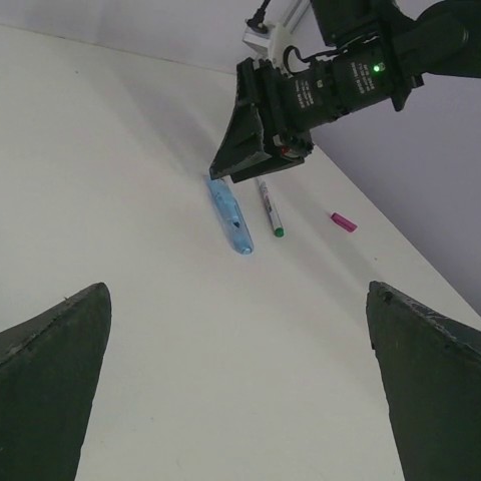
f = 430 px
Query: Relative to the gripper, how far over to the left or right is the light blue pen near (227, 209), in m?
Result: Roughly 0.015 m left for the light blue pen near (227, 209).
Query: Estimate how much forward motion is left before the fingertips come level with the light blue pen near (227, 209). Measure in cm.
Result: It's 24.9 cm.
